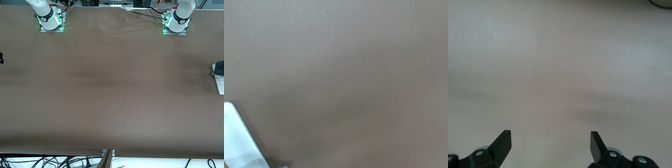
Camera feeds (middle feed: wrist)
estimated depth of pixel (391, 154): 21.7 inches
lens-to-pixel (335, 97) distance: 20.2 inches
